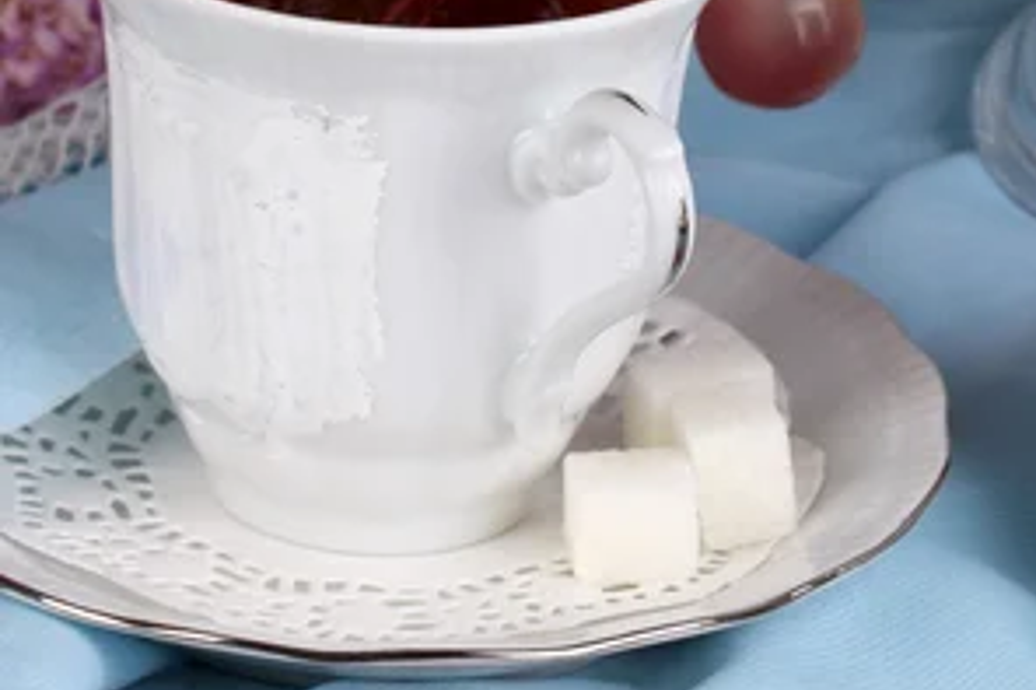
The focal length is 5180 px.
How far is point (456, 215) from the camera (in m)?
0.632
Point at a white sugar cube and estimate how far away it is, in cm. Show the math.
Pixel: (740, 467)
Edges: (719, 390), (757, 544)
Size in pixels = √((757 − 719)² + (544 − 390)²) = 159 px
Physical size ≈ 2.0 cm
Depth = focal length × physical size ÷ size in pixels = 5180 × 2.0 ÷ 159 = 65.2 cm
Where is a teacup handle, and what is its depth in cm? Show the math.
Pixel: (572, 176)
Edges: (526, 436), (631, 99)
Size in pixels = √((631 − 526)² + (436 − 99)²) = 353 px
Physical size ≈ 4.3 cm
Depth = focal length × physical size ÷ size in pixels = 5180 × 4.3 ÷ 353 = 63.1 cm
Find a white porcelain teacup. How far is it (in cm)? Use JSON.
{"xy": [393, 180], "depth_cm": 62.7}
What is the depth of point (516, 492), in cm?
65.3
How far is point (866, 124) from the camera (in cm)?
79.9
